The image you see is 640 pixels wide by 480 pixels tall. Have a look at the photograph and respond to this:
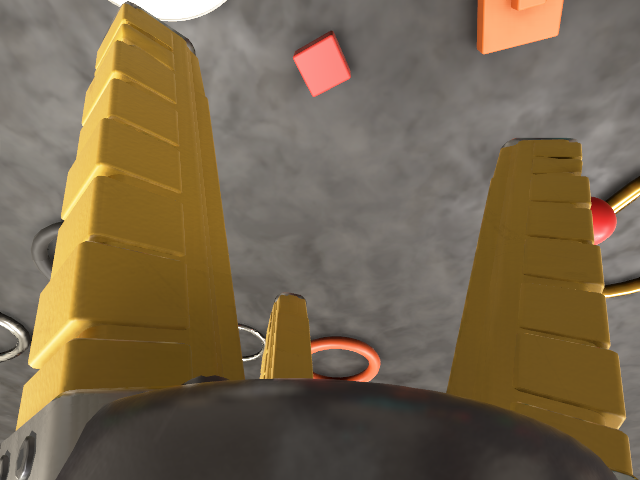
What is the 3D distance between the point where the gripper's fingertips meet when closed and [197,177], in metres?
0.069

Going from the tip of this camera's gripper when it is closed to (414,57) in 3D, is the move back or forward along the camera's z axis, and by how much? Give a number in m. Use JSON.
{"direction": "forward", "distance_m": 0.146}

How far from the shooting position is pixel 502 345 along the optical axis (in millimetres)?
66

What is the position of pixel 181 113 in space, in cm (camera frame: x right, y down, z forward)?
(-3.0, -2.8, 7.8)

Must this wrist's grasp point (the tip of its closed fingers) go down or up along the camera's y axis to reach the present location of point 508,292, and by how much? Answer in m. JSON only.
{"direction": "down", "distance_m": 0.029}

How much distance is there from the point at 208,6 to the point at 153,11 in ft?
0.131

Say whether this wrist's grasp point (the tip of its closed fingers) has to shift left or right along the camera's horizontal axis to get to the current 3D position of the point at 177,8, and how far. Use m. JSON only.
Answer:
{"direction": "left", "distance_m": 0.103}

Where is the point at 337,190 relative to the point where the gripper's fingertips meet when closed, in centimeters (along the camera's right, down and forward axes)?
(1.5, -3.2, 22.9)

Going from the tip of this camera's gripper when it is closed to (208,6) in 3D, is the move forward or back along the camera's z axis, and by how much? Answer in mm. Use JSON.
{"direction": "forward", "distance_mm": 112}

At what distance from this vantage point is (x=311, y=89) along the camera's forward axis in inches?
11.11

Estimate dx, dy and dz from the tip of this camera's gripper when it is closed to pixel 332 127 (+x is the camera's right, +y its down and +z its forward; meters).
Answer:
(0.008, -0.083, 0.186)

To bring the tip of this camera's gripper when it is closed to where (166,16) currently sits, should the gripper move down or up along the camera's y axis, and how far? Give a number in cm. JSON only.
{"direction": "up", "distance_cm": 13.9}

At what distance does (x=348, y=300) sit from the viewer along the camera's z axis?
47.6 centimetres

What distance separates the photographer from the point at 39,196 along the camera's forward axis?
38.3cm

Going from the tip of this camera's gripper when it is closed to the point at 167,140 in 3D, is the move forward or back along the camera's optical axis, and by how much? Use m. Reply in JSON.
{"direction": "back", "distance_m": 0.065}

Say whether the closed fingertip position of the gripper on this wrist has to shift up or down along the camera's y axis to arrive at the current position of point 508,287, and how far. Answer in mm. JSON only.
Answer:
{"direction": "down", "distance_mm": 28}

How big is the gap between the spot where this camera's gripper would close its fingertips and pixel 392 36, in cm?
20.1

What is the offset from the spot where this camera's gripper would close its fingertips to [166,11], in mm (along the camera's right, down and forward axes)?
(-111, -142, 116)
